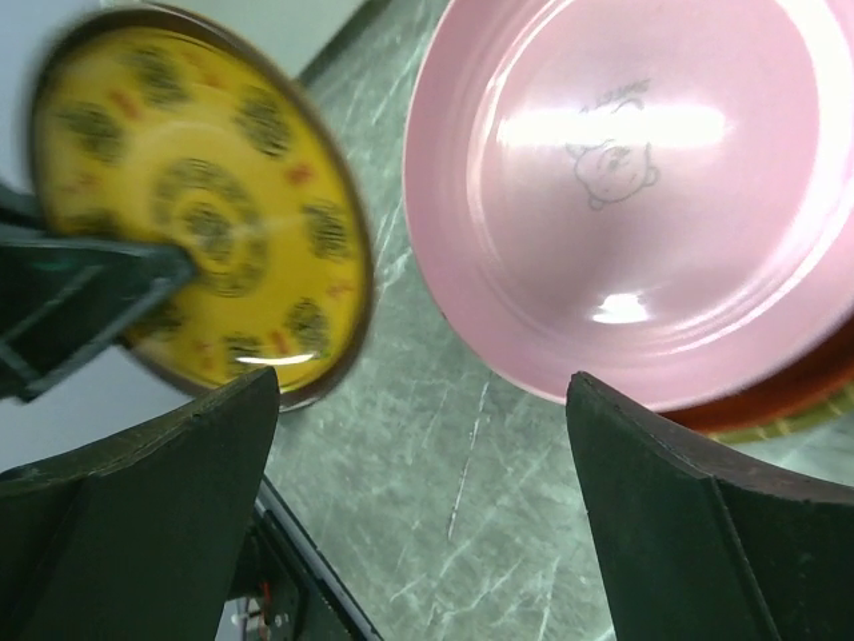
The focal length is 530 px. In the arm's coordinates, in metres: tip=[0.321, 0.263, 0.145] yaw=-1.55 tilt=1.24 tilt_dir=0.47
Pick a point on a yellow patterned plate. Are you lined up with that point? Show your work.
Yellow patterned plate: at (200, 227)
Going straight down, the gripper lands at: (661, 386)
Offset right in the picture ≈ -0.088 m
Offset up in the picture ≈ 0.060 m
Picture right, in the arm's axes = (cos(yaw), sin(yaw)) = (cos(-1.55), sin(-1.55)) = (0.021, -1.000)
Picture up, in the arm's axes = (-sin(yaw), cos(yaw)) = (1.000, 0.021)
Move = offset right * picture right + offset up * picture up = -0.088 * (0.021, -1.000) + 0.060 * (1.000, 0.021) = (0.058, 0.089) m
Goal = tip + move = (0.321, 0.263) + (0.058, 0.089) = (0.379, 0.352) m
Length of the move = sqrt(0.058^2 + 0.089^2) = 0.106 m
Lined up (within 0.02 m)? 0.106 >= 0.02, so no
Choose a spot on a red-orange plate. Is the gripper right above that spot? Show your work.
Red-orange plate: at (801, 397)
Going straight down, the gripper lands at: (661, 386)
Offset right in the picture ≈ 0.064 m
Offset up in the picture ≈ -0.004 m
Picture right, in the arm's axes = (cos(yaw), sin(yaw)) = (cos(-1.55), sin(-1.55)) = (0.021, -1.000)
Picture up, in the arm's axes = (-sin(yaw), cos(yaw)) = (1.000, 0.021)
Move = offset right * picture right + offset up * picture up = 0.064 * (0.021, -1.000) + (-0.004) * (1.000, 0.021) = (-0.003, -0.064) m
Goal = tip + move = (0.321, 0.263) + (-0.003, -0.064) = (0.318, 0.199) m
Length of the move = sqrt((-0.003)^2 + (-0.064)^2) = 0.064 m
Lined up (within 0.02 m)? 0.064 >= 0.02, so no
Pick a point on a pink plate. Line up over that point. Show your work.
Pink plate: at (641, 200)
Going straight down, the gripper lands at: (661, 386)
Offset right in the picture ≈ 0.016 m, after correcting for the viewing angle (in raw pixels, the point is left of the landing spot)
Offset up in the picture ≈ 0.072 m
Picture right, in the arm's axes = (cos(yaw), sin(yaw)) = (cos(-1.55), sin(-1.55)) = (0.021, -1.000)
Picture up, in the arm's axes = (-sin(yaw), cos(yaw)) = (1.000, 0.021)
Move = offset right * picture right + offset up * picture up = 0.016 * (0.021, -1.000) + 0.072 * (1.000, 0.021) = (0.072, -0.014) m
Goal = tip + move = (0.321, 0.263) + (0.072, -0.014) = (0.393, 0.249) m
Length of the move = sqrt(0.072^2 + (-0.014)^2) = 0.073 m
Lined up before the move (within 0.02 m)? 0.073 >= 0.02, so no
